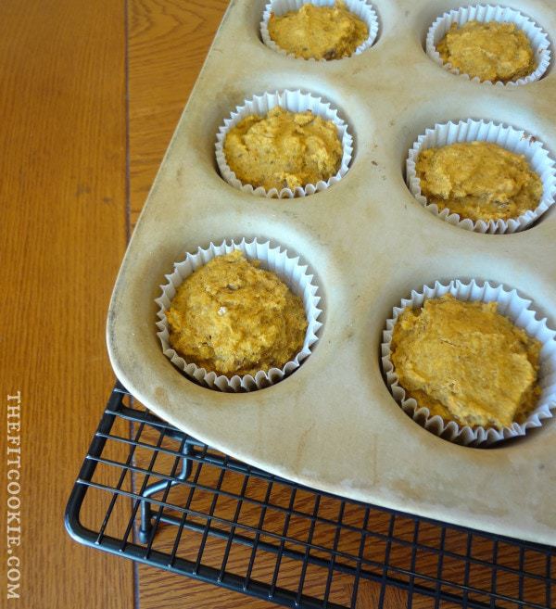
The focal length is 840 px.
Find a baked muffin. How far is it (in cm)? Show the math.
Position in the image: (467, 361)
Opposite edges: (395, 324), (537, 399)
Apparent size = √((537 − 395)² + (399 − 324)²) = 161 px
True size ≈ 6.0 cm
Depth = focal length × true size ÷ apparent size = 840 × 6.0 ÷ 161 = 31.3 cm
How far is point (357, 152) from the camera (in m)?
0.36
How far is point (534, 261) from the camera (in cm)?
32.6
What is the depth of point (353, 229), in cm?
33.3
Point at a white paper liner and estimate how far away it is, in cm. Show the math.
Position in the image: (269, 263)
Opposite edges: (167, 356), (308, 271)
Apparent size = √((308 − 167)² + (356 − 271)²) = 165 px
True size ≈ 6.6 cm
Depth = focal length × true size ÷ apparent size = 840 × 6.6 ÷ 165 = 33.6 cm
